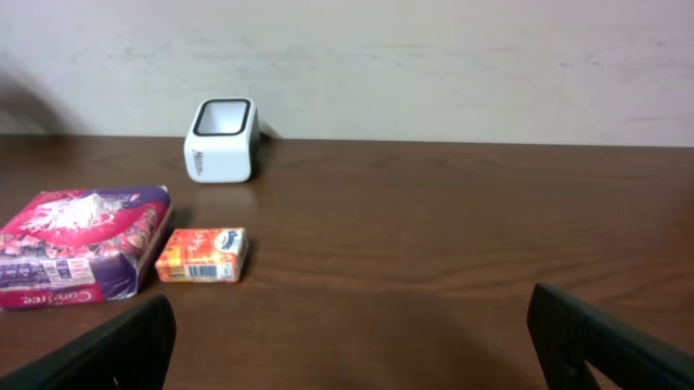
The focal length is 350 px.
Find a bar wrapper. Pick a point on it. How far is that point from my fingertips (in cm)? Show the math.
Where the fingertips would meet: pixel (343, 322), depth ~ 9.5 cm
Bar wrapper: pixel (203, 252), depth ~ 31.5 cm
Ahead = object depth - fingertip depth = 31.5 - 9.5 = 22.0 cm
Right of the fingertips ~ -12.6 cm
Down from the fingertips ~ 1.9 cm
Straight-line distance = sqrt(ahead**2 + right**2 + down**2) = sqrt(22.0**2 + (-12.6)**2 + 1.9**2) = 25.4 cm
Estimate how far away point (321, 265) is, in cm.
34.5
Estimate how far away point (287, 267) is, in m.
0.344
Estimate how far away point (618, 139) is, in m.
0.562
